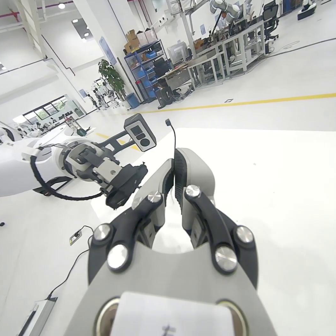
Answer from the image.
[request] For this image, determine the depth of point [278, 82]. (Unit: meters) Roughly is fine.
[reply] 2.2
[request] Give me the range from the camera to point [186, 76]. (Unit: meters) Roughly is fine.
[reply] 3.7
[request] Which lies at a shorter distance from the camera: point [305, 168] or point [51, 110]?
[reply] point [305, 168]
